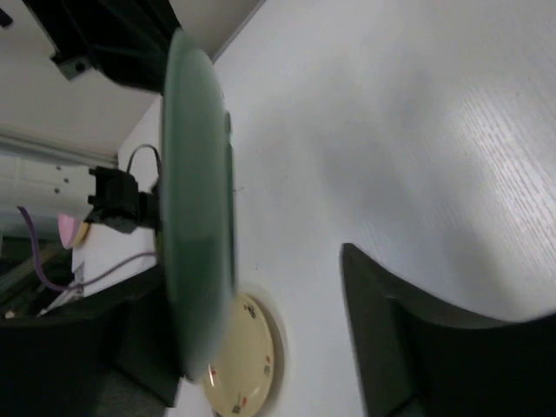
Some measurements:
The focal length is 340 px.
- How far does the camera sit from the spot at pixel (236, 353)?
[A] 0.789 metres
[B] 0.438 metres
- B
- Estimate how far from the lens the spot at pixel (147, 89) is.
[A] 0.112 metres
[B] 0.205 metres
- B
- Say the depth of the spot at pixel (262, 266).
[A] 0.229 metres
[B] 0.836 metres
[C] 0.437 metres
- C
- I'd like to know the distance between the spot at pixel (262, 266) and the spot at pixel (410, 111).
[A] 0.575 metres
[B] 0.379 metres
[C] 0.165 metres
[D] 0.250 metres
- D
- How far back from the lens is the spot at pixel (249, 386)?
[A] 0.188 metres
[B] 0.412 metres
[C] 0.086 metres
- B
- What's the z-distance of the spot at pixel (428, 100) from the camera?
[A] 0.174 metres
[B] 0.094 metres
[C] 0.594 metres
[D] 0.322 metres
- D
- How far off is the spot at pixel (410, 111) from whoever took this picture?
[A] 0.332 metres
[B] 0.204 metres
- A
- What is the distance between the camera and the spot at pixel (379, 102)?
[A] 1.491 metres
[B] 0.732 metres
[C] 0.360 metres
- C
